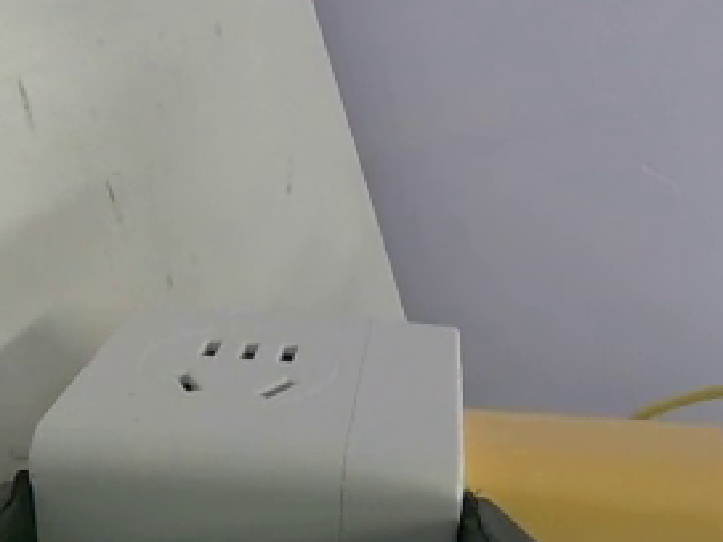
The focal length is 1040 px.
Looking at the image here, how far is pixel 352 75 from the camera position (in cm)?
57.7

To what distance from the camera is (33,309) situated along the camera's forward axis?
19.9 cm

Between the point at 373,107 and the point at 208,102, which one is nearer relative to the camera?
the point at 208,102

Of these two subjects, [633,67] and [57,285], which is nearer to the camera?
[57,285]

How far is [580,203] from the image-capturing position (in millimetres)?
585

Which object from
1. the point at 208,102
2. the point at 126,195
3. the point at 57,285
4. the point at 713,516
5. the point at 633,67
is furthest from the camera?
the point at 633,67

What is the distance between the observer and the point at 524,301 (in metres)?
0.612

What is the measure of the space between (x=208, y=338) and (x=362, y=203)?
13.50 inches

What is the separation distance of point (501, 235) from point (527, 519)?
0.438 metres

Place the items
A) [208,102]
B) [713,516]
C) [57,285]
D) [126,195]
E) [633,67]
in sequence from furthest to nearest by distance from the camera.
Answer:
1. [633,67]
2. [208,102]
3. [126,195]
4. [57,285]
5. [713,516]

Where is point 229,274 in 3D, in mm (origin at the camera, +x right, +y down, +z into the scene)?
(-39, 2, 308)

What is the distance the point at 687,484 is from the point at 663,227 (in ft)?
1.421

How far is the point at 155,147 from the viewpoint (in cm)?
27.6

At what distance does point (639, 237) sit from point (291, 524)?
484 mm

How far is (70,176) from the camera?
0.226 meters

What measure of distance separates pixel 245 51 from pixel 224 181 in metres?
0.071

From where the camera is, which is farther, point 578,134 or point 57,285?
point 578,134

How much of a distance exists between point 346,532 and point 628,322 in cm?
49.9

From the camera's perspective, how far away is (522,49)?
1.834 feet

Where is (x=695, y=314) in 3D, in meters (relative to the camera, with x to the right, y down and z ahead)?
(0.187, 0.026, 0.599)

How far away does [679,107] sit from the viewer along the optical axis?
55.8 cm

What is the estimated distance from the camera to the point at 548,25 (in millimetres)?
552

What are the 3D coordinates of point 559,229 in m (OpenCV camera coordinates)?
(0.109, -0.021, 0.593)
